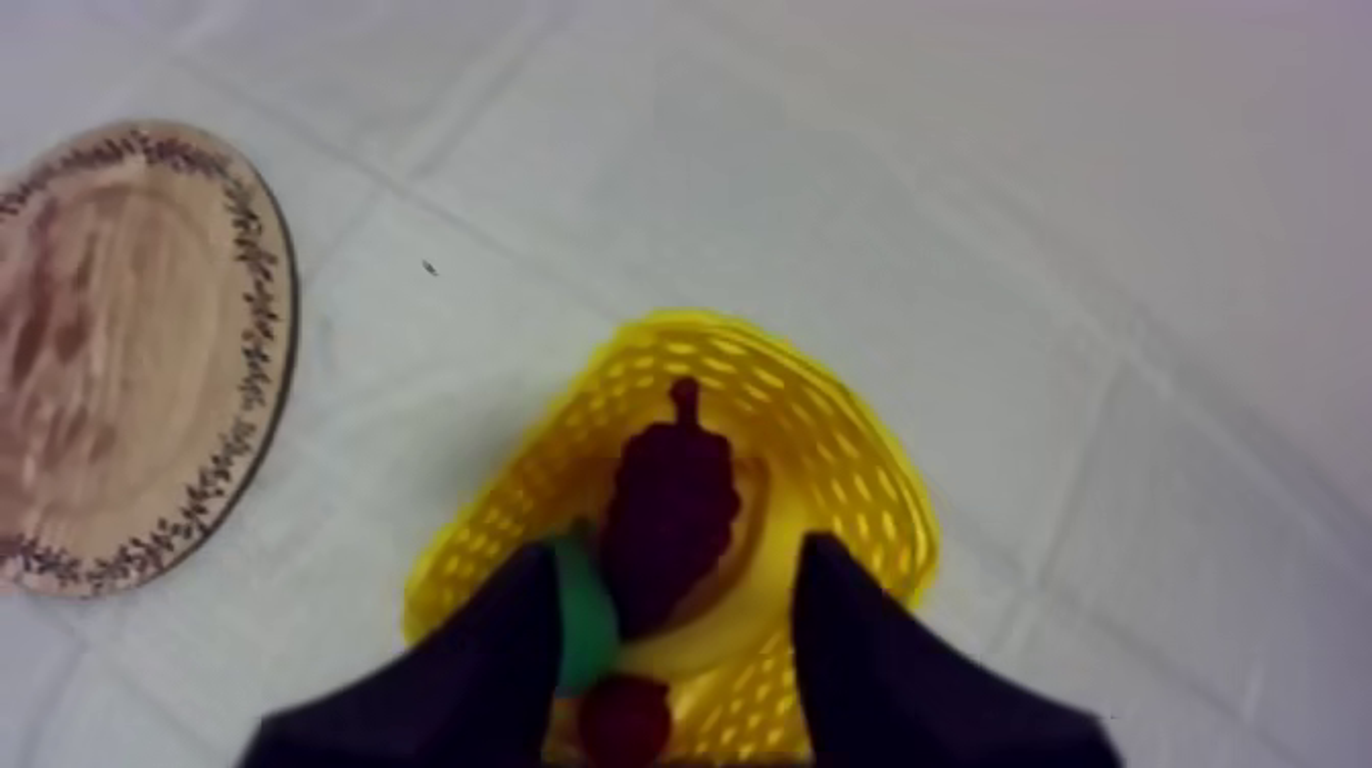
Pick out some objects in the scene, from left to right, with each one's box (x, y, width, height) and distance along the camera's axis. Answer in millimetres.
round wooden plate: [0, 121, 296, 475], 383 mm
yellow plastic basket: [404, 310, 533, 452], 388 mm
red toy fruit: [578, 674, 94, 94], 347 mm
red toy fruit: [600, 378, 141, 261], 362 mm

